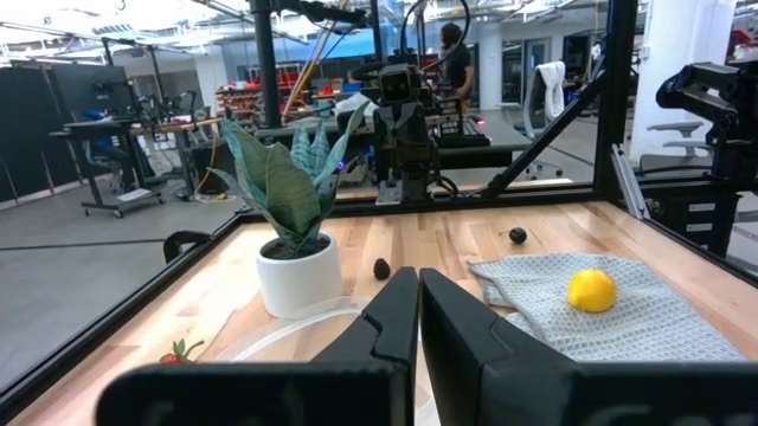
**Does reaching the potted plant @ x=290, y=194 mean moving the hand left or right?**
Left

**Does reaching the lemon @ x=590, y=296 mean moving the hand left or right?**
Right

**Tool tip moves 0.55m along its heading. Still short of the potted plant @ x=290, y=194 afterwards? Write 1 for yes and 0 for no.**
0

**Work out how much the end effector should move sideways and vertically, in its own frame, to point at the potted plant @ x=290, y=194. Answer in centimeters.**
Left 10.3cm, down 5.4cm

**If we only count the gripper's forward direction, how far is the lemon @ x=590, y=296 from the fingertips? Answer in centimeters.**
22.6cm

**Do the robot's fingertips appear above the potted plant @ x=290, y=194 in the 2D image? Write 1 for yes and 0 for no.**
0

